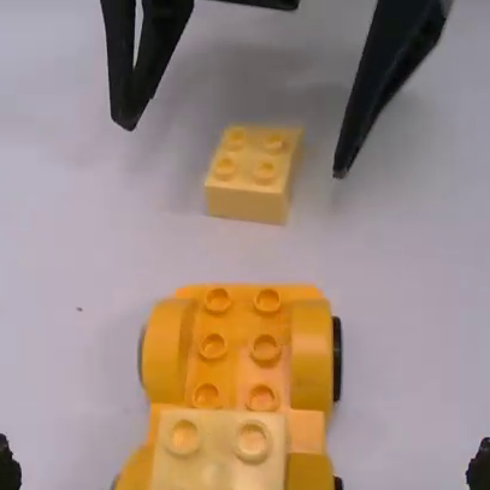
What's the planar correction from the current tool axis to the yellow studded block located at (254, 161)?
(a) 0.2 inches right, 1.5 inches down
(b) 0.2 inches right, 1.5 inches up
b
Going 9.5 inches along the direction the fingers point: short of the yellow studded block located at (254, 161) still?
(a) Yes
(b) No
b
